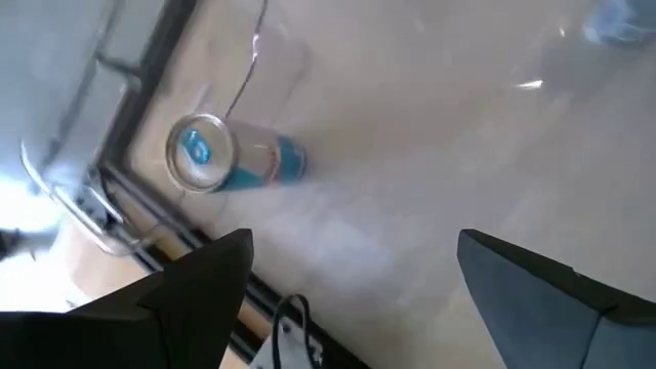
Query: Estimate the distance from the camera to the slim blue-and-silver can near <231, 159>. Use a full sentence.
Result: In camera coordinates, the slim blue-and-silver can near <231, 159> has a depth of 8.2 in.
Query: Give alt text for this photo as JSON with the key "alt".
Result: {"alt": "Wrist camera view of two dark gripper fingers above a pale, shiny surface with a drink can lying on its side"}
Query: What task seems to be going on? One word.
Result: grasping
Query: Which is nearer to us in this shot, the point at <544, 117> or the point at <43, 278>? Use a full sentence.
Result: Of the point at <544, 117> and the point at <43, 278>, the lower depth value goes to the point at <544, 117>.
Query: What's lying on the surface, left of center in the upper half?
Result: a drink can
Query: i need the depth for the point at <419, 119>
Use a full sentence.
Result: Looking through the camera, the point at <419, 119> is about 11.7 in away.
